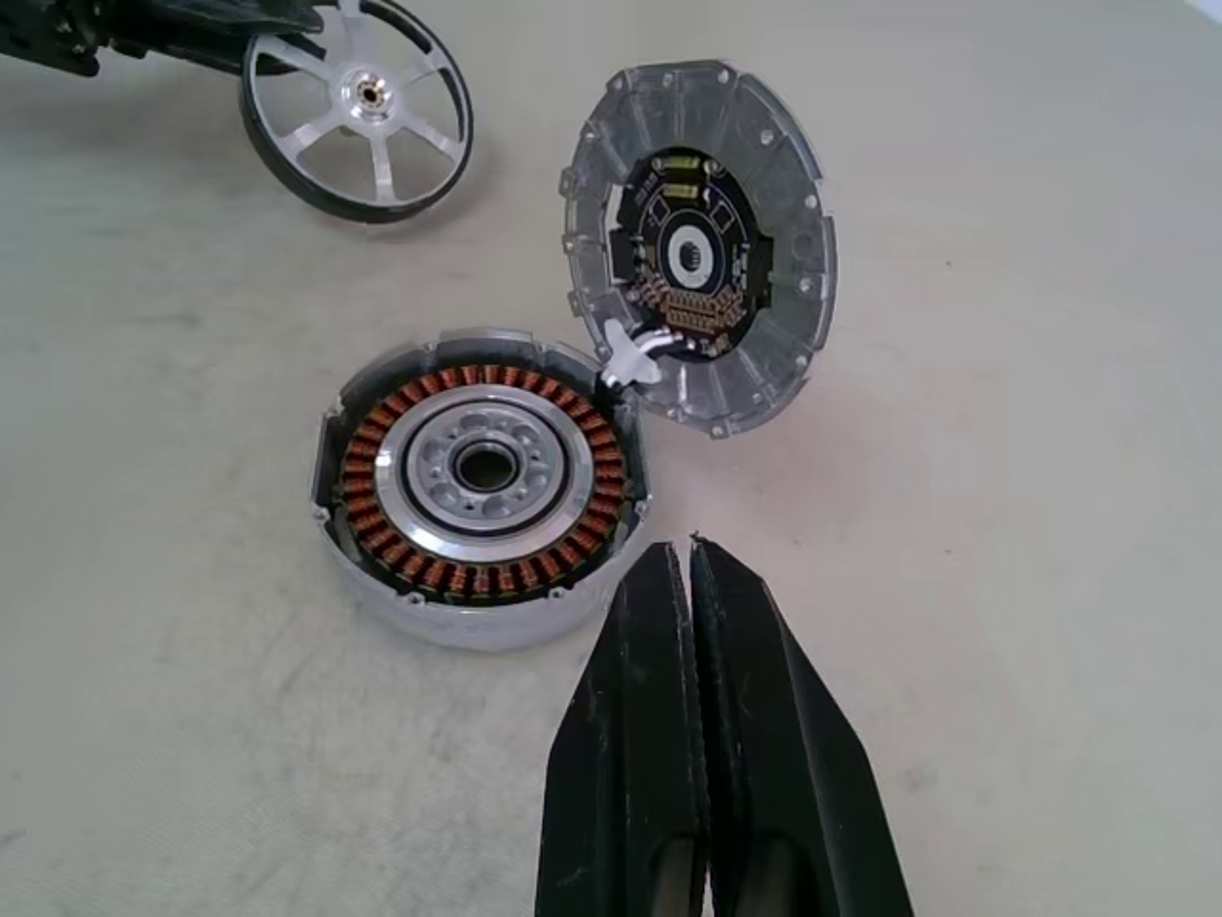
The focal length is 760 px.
the silver hub width: 6 cm
